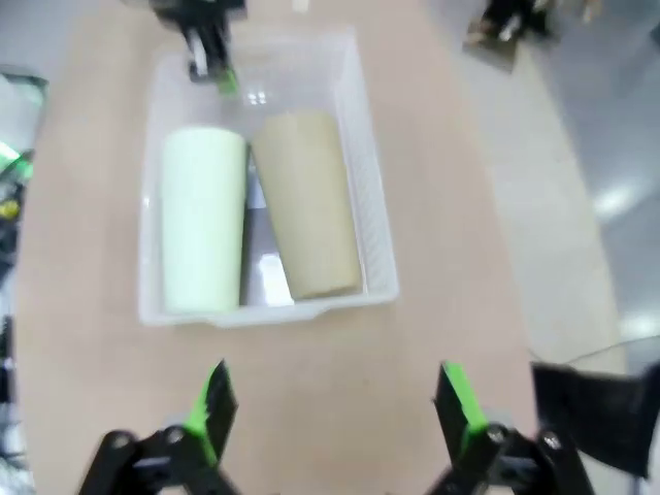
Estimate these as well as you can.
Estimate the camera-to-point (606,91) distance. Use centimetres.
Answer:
151.3
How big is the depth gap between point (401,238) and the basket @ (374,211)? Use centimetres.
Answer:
5.2
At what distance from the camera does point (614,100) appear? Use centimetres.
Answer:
150.4
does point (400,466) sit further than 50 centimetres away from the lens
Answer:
No
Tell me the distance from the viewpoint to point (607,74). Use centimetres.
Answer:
154.9
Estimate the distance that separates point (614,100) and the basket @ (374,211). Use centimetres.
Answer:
207.3
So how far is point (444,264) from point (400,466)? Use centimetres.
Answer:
21.1
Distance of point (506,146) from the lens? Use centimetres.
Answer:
137.0
